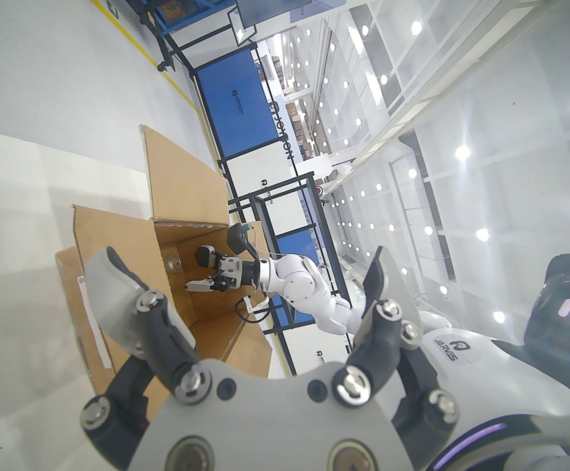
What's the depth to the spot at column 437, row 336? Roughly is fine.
0.5 m
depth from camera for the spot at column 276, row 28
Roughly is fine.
2.7 m
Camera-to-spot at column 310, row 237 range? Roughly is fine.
3.3 m
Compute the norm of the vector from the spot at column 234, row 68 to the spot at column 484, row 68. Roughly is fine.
4.2 m
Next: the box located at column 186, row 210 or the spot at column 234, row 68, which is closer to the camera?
The box located at column 186, row 210
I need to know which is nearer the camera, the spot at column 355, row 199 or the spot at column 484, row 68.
The spot at column 484, row 68
